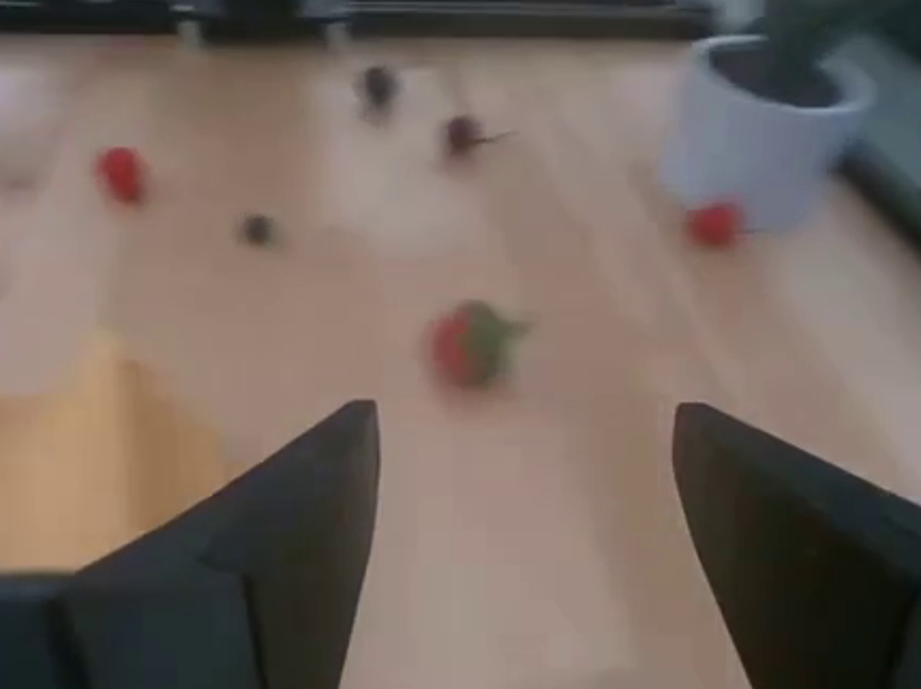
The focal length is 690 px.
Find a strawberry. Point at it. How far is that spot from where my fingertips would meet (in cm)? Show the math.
Where the fingertips would meet: at (524, 454), depth ~ 10.9 cm
Strawberry: at (474, 332), depth ~ 28.5 cm
Forward = object depth - fingertip depth = 28.5 - 10.9 = 17.6 cm
Right of the fingertips ~ -0.4 cm
Down from the fingertips ~ -2.0 cm
Total distance = sqrt(forward**2 + right**2 + down**2) = sqrt(17.6**2 + (-0.4)**2 + (-2.0)**2) = 17.7 cm
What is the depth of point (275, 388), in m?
0.280
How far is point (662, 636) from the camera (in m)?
0.225
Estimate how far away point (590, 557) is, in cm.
24.3
